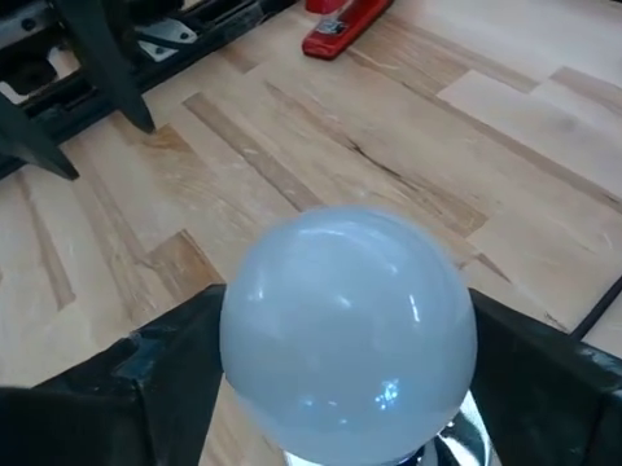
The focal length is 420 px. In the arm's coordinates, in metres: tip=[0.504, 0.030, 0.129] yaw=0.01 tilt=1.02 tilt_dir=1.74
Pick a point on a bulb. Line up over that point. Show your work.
Bulb: at (347, 329)
Spot straight below the gripper: (344, 305)
Offset right in the image ≈ 0.005 m
Offset up in the image ≈ -0.018 m
Image right, in the arm's axes = (cos(yaw), sin(yaw)) = (cos(0.01), sin(0.01)) = (1.000, 0.010)
Image up, in the arm's axes = (-sin(yaw), cos(yaw)) = (-0.010, 1.000)
Move = offset right · image right + offset up · image up = 0.005 · (1.000, 0.010) + (-0.018) · (-0.010, 1.000) = (0.005, -0.018) m
Goal = tip + move = (0.504, 0.030) + (0.005, -0.018) = (0.509, 0.012) m
Length of the move = √(0.005² + (-0.018)²) = 0.019 m
Lined up before moving (within 0.02 m)? 0.019 < 0.02, so yes
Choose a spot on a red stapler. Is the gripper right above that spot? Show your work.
Red stapler: at (331, 43)
Spot straight below the gripper: (344, 305)
Offset right in the image ≈ -0.013 m
Offset up in the image ≈ 0.319 m
Image right, in the arm's axes = (cos(yaw), sin(yaw)) = (cos(0.01), sin(0.01)) = (1.000, 0.010)
Image up, in the arm's axes = (-sin(yaw), cos(yaw)) = (-0.010, 1.000)
Move = offset right · image right + offset up · image up = -0.013 · (1.000, 0.010) + 0.319 · (-0.010, 1.000) = (-0.016, 0.319) m
Goal = tip + move = (0.504, 0.030) + (-0.016, 0.319) = (0.488, 0.349) m
Length of the move = √((-0.016)² + 0.319²) = 0.319 m
Lined up (within 0.02 m)? 0.319 ≥ 0.02, so no
